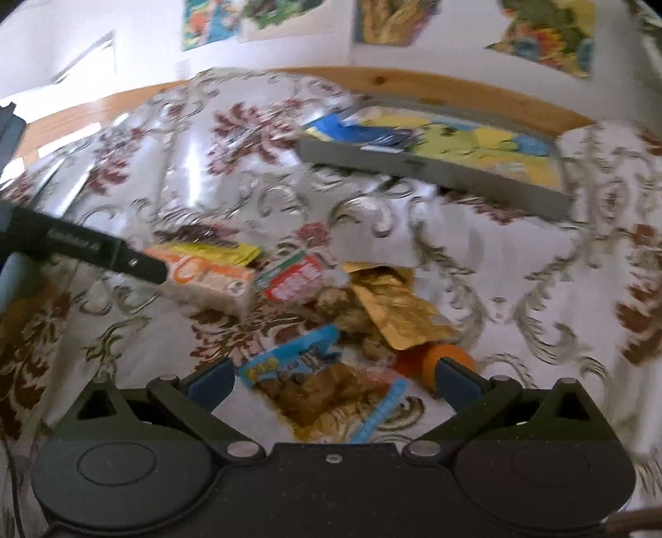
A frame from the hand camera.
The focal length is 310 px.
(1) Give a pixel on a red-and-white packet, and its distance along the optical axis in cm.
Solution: <294, 282>, 25 cm
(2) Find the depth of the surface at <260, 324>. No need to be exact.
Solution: about 23 cm
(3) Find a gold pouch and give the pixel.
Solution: <397, 308>
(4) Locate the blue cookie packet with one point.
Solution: <331, 396>
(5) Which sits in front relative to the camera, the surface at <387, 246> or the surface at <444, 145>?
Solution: the surface at <387, 246>
